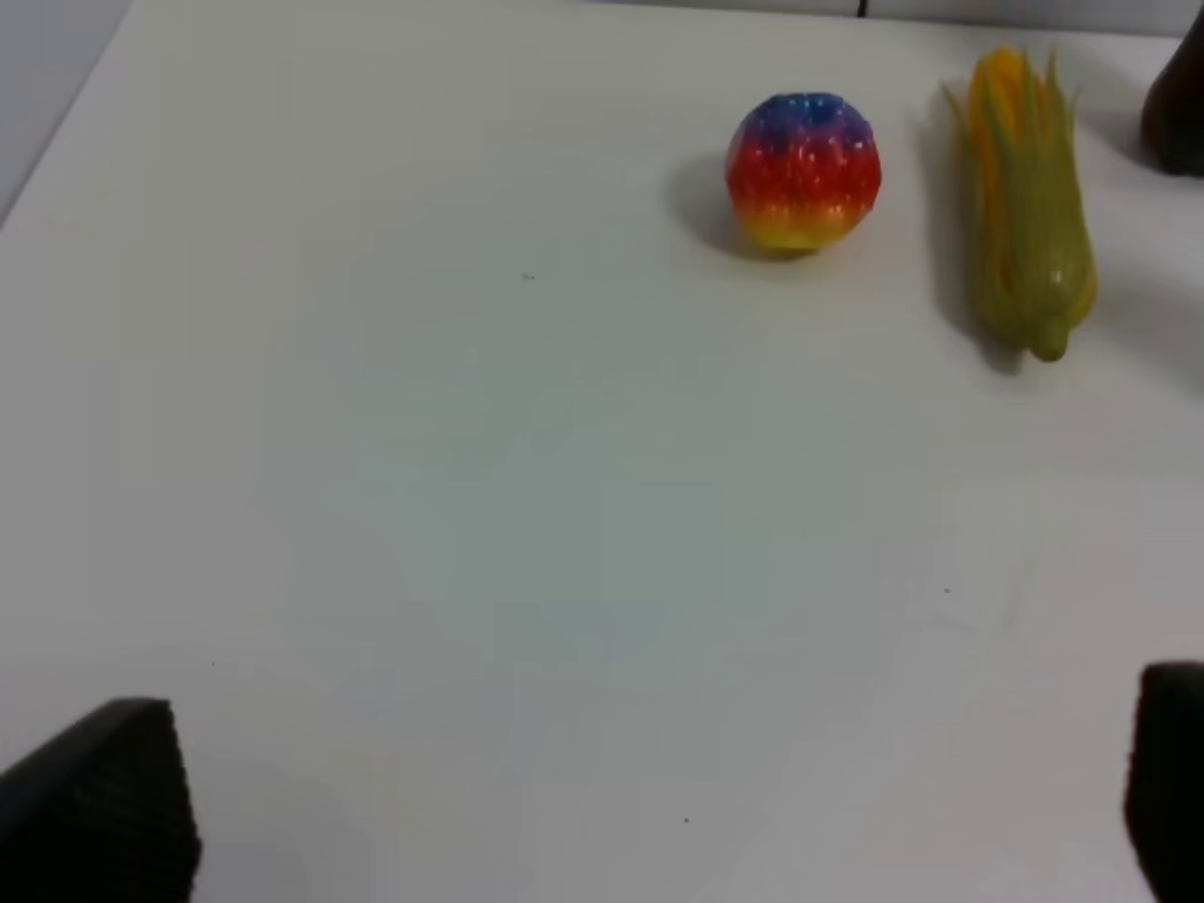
* **the ball at (804, 174) measured width:** 7 centimetres.
* **measured depth of the ball at (804, 174):** 49 centimetres.
